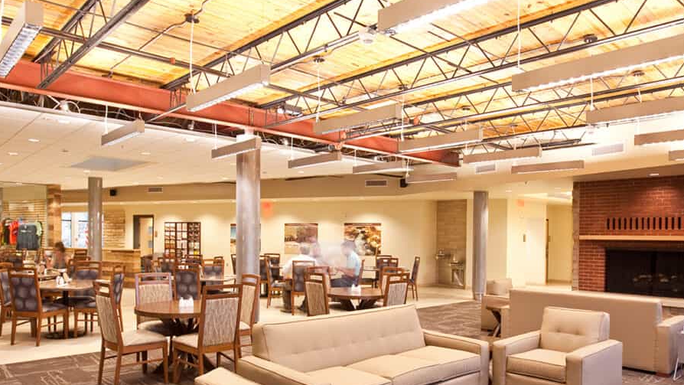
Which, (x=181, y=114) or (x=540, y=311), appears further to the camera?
(x=181, y=114)

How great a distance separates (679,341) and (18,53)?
696cm

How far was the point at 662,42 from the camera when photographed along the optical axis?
4.41 meters

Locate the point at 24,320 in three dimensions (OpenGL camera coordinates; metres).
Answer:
(-4.97, -2.00, -8.65)

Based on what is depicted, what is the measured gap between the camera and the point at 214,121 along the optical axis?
8.70m

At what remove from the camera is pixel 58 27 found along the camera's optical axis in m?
6.20

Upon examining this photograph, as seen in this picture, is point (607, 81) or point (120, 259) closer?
point (607, 81)

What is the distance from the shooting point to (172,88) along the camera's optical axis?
26.9ft

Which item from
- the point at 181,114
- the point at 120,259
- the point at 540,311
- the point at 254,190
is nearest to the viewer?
the point at 540,311

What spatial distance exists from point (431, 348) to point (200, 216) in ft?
54.0

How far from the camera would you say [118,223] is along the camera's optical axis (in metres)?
22.5

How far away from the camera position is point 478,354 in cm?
485

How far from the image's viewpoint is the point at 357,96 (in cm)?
920

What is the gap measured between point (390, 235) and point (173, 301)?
11636 mm

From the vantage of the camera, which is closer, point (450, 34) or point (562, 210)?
point (450, 34)

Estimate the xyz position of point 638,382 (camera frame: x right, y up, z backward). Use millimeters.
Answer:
(3121, -1996, -5727)

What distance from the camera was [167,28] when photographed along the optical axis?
605 centimetres

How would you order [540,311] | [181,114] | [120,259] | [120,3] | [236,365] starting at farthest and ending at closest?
[120,259], [181,114], [540,311], [120,3], [236,365]

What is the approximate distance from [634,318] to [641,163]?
14.4 ft

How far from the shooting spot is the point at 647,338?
6060 mm

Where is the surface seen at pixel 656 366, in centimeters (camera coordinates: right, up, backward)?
(346, -191, -598)

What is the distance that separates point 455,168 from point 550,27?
7.29 meters

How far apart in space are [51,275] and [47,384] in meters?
5.18
